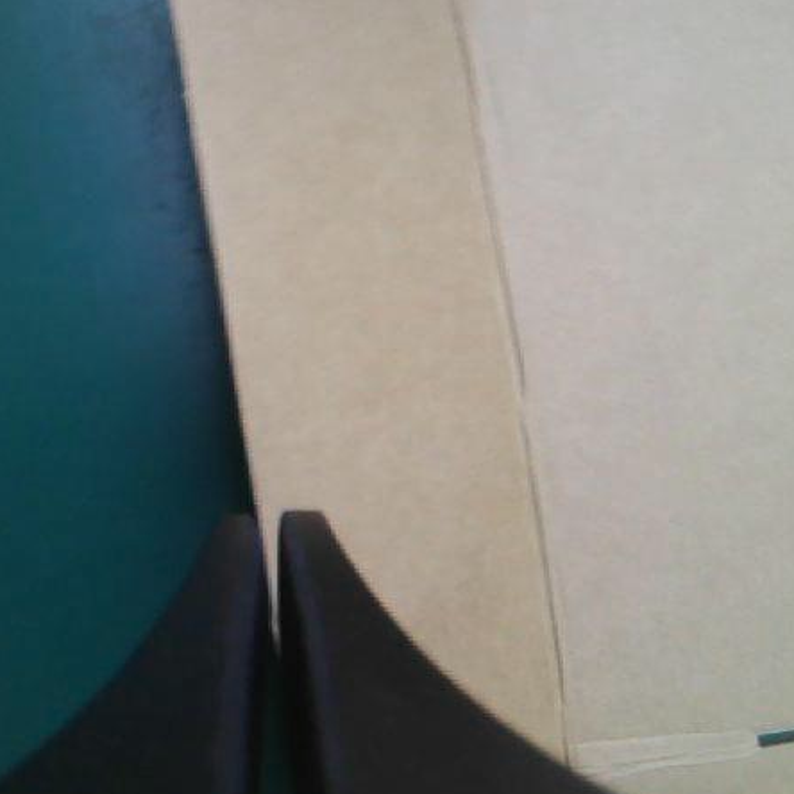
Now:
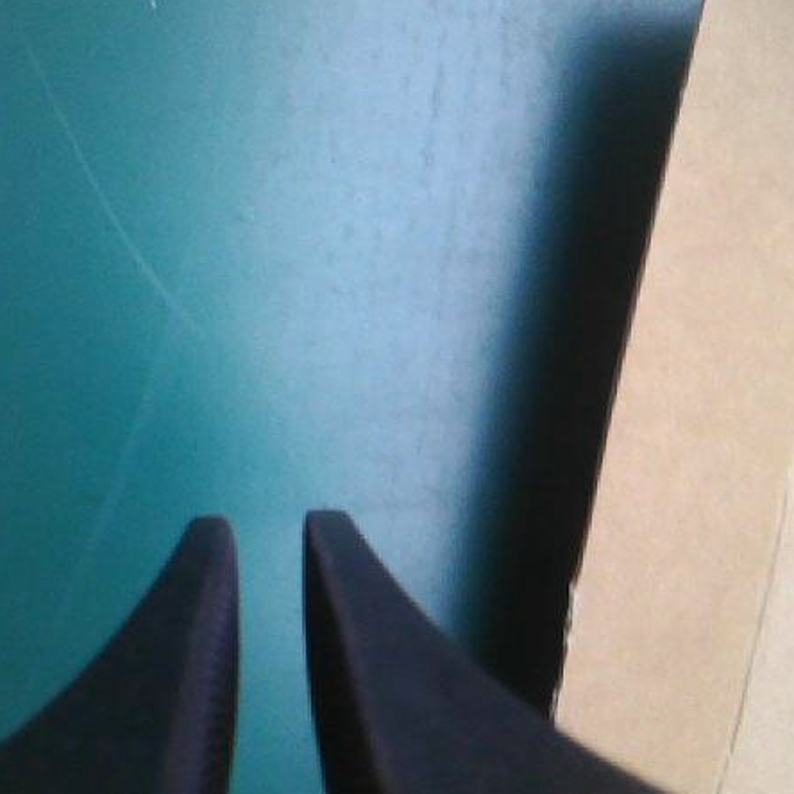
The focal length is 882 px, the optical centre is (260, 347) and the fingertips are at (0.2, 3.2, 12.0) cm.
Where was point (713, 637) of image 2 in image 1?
[486, 602]
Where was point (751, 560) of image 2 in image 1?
[504, 505]
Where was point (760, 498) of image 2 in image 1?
[488, 440]
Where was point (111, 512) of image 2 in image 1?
out of view
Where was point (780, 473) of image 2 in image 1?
[505, 406]
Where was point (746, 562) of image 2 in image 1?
[497, 509]
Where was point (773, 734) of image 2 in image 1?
[600, 670]
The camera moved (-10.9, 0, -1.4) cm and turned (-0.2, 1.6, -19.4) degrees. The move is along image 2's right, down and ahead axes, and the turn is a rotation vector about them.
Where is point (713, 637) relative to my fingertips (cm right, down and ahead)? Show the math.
In image 1: (486, 602)
Lens distortion: small
Corrected for the turn = (486, 602) rotated by (0.2, -1.6, 19.4) degrees = (364, 653)
Disparity in x = 364 − 713 = -349 px
Pixels from centre = 364 − 260 = 104 px
Depth = (focal length × move right − pixels from centre × move ahead) ÷ disparity = (882 × (-10.9) − 104 × (-1.4)) ÷ (-349) = (-9613.8 − (-145.6)) ÷ (-349) = -9468.2 ÷ (-349) = 27.1 cm
Right of the camera ≈ 13.7 cm
Down from the camera ≈ 8.8 cm
From the fingertips = (right, down, depth) − fingertips = (13.7, 8.8, 27.1) − (0.2, 3.2, 12.0) = (13.5, 5.6, 15.1) cm
Between the fingers? no
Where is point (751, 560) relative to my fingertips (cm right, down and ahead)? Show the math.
In image 1: (504, 505)
Lens distortion: small
Corrected for the turn = (504, 505) rotated by (0.2, -1.6, 19.4) degrees = (413, 568)
Disparity in x = 413 − 751 = -338 px
Pixels from centre = 413 − 260 = 153 px
Depth = (focal length × move right − pixels from centre × move ahead) ÷ disparity = (882 × (-10.9) − 153 × (-1.4)) ÷ (-338) = (-9613.8 − (-214.2)) ÷ (-338) = -9399.6 ÷ (-338) = 27.8 cm
Right of the camera ≈ 15.3 cm
Down from the camera ≈ 6.6 cm
From the fingertips = (right, down, depth) − fingertips = (15.3, 6.6, 27.8) − (0.2, 3.2, 12.0) = (15.1, 3.4, 15.8) cm
Between the fingers? no
